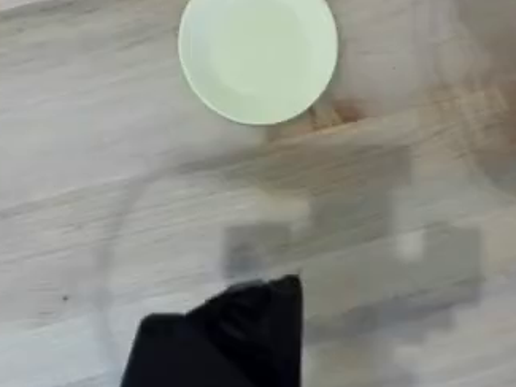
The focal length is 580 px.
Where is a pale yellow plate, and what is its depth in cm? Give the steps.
Position in the image: (259, 42)
Edges: (178, 44), (338, 44)
Size in pixels = 338 − 178 = 160 px
Actual size ≈ 11.7 cm
Depth = focal length × actual size ÷ size in pixels = 580 × 11.7 ÷ 160 = 42.4 cm
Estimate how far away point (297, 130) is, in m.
0.43
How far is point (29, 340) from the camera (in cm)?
43.7
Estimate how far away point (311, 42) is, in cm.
42.2
